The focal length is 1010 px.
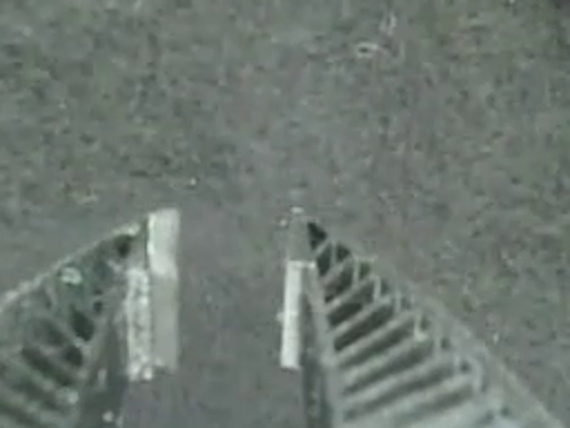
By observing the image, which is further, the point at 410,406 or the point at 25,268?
the point at 25,268

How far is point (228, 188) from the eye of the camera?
0.447ft

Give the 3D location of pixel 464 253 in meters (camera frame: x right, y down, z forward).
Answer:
(0.024, 0.005, 0.141)

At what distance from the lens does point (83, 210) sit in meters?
0.14

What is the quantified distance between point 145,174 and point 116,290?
0.02 meters

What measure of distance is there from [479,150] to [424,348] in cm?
4.0

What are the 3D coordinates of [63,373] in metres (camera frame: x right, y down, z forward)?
(-0.022, 0.015, 0.102)

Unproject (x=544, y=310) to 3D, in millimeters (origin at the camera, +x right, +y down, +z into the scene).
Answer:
(36, 13, 145)

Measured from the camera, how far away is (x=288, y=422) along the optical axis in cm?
14.8

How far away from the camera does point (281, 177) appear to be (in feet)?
0.45

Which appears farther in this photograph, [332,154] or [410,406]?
[332,154]

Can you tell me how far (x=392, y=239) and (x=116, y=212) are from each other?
1.48 inches

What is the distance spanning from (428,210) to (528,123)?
1.8 centimetres

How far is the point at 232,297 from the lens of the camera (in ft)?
0.46

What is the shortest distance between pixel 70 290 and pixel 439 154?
5.3cm

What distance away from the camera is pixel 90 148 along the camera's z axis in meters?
0.13

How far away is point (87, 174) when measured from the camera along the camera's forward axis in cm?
13.4

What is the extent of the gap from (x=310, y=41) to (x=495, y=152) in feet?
0.10

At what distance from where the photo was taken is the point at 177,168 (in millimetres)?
135

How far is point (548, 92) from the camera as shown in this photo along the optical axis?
135 millimetres
